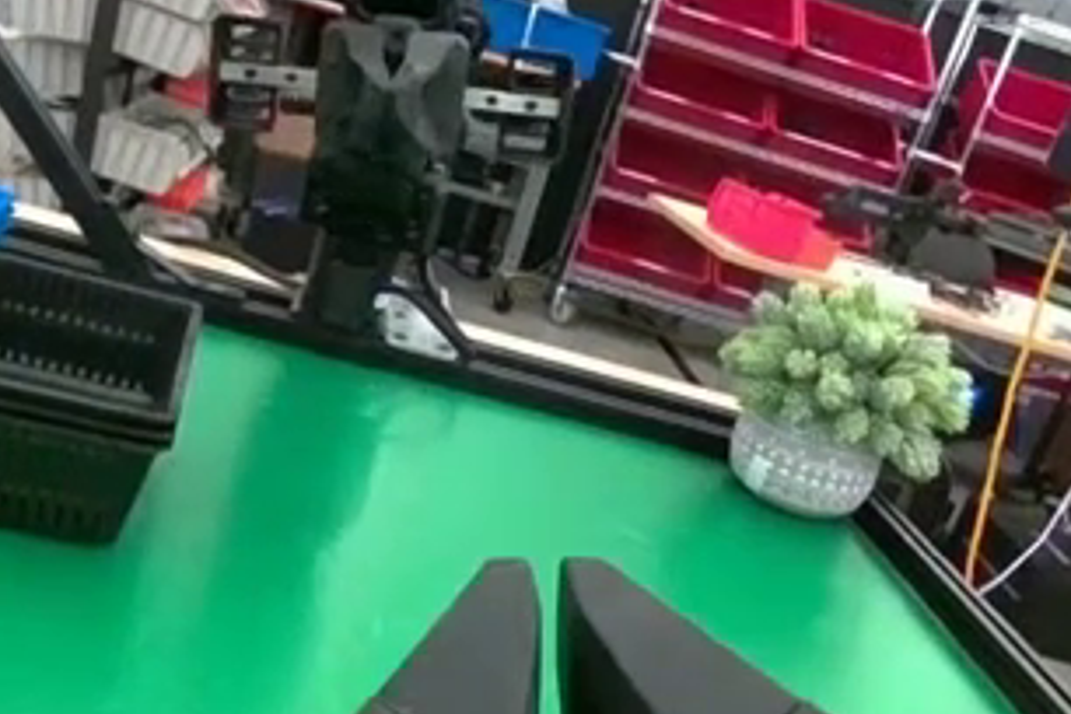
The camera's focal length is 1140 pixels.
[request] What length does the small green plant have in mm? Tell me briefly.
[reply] About 132 millimetres.
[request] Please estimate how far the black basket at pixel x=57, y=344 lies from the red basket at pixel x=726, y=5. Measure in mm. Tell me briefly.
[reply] Looks like 3753 millimetres.
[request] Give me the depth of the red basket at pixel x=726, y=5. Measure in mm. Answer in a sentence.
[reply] The red basket at pixel x=726, y=5 sits about 3844 millimetres away.
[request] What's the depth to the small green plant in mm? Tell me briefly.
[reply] Close to 656 millimetres.
